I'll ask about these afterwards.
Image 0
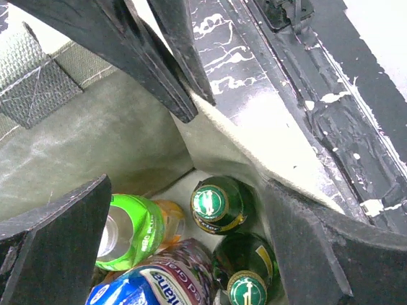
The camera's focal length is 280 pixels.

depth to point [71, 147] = 19 cm.
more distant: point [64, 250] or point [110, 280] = Point [110, 280].
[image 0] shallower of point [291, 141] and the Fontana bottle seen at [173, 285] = The Fontana bottle seen at [173, 285].
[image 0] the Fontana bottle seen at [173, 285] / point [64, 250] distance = 14 cm.
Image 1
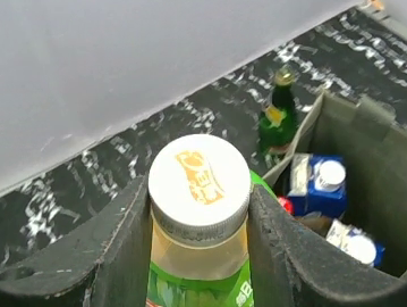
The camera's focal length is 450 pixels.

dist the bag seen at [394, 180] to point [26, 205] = 59 cm.
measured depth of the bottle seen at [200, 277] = 15 cm.
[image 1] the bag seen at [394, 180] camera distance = 51 cm.
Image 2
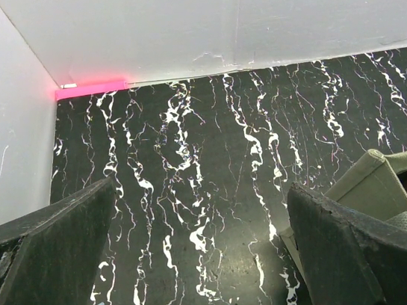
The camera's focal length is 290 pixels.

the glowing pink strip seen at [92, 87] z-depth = 65 cm.
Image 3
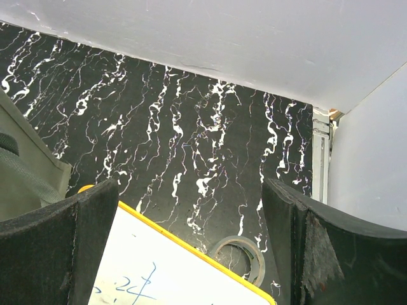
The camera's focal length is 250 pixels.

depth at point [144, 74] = 61 cm.
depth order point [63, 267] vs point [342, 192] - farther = Point [342, 192].
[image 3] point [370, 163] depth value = 49 cm.
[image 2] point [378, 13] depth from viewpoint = 59 cm.
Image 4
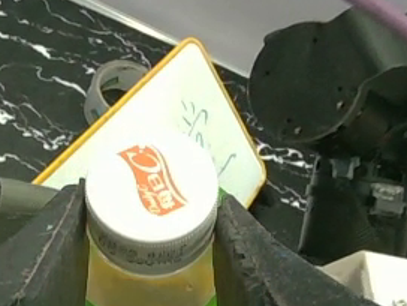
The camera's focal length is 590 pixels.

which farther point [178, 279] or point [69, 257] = Point [178, 279].
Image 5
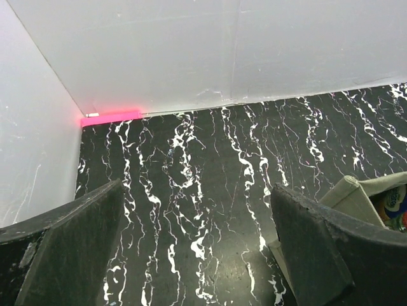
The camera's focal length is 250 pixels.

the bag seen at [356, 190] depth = 22 cm.
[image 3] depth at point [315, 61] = 55 cm.
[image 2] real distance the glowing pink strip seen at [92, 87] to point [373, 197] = 59 cm.
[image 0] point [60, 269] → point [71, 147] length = 11 cm.
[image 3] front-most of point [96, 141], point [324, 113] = Point [96, 141].
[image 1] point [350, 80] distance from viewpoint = 92 cm.
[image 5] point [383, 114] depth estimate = 63 cm.
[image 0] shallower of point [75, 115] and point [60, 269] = Point [60, 269].
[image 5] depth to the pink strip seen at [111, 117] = 67 cm.
